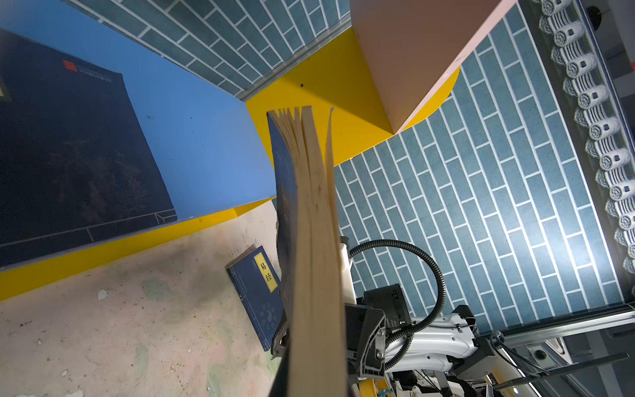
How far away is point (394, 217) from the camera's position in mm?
735

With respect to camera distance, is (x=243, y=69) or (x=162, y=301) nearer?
(x=162, y=301)

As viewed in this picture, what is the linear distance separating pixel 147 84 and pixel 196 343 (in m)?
0.334

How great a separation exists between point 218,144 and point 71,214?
0.216 m

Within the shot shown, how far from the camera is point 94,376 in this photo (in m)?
0.232

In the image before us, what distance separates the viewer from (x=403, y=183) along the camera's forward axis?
2.326ft

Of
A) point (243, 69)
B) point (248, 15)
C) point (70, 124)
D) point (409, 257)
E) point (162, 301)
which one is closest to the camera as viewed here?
point (70, 124)

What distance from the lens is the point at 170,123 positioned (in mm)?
260

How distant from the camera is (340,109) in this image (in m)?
0.439

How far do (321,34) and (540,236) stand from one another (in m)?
0.851

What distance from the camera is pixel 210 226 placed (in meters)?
0.462

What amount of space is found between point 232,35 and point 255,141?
297 millimetres

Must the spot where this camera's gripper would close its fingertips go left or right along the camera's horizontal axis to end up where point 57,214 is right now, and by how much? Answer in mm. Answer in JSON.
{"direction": "left", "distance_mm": 151}

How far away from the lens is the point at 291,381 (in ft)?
0.220

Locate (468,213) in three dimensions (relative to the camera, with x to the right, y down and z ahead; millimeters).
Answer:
(484, -11, 675)

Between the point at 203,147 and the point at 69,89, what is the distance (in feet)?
0.459

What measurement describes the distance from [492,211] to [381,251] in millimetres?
339

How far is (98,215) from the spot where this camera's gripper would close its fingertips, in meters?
0.165

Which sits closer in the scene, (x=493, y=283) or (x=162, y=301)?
(x=162, y=301)

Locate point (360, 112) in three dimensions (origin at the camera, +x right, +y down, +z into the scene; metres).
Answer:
(0.099, -0.188, 0.430)

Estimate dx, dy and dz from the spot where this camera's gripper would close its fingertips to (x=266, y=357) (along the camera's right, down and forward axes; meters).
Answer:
(-0.087, 0.223, 0.374)

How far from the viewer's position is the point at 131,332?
0.276 meters

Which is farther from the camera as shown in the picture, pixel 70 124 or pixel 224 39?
pixel 224 39

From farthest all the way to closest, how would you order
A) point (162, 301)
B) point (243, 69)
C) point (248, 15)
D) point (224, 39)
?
point (243, 69) > point (224, 39) > point (248, 15) > point (162, 301)

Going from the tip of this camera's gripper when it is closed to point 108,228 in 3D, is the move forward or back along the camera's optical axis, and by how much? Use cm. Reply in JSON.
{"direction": "forward", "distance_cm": 6.4}

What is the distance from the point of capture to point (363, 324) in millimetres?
235

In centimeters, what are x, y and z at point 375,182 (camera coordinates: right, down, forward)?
(21.9, -10.6, 73.4)
